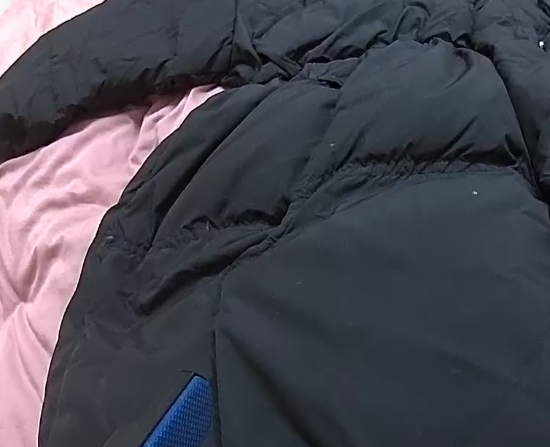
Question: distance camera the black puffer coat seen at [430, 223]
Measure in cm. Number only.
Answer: 18

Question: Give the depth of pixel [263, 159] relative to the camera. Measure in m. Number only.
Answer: 0.25

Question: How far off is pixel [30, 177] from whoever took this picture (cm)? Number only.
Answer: 40

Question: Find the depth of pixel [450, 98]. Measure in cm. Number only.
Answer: 22

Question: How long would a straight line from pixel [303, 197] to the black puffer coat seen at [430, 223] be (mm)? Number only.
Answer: 72

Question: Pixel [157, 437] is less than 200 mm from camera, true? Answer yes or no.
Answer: Yes

